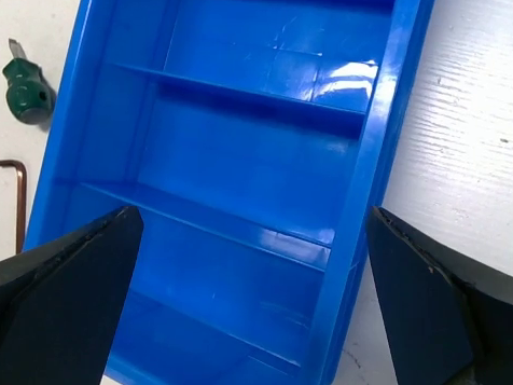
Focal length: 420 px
If you swept your gaze across the photo from one side edge to the other, which edge, left or right, should you start from to reach the thin dark hex key at x=5, y=163 as late as possible? right
If you stood opposite the camera facing the lens, which side is the thin dark hex key at x=5, y=163 on, left or right? right
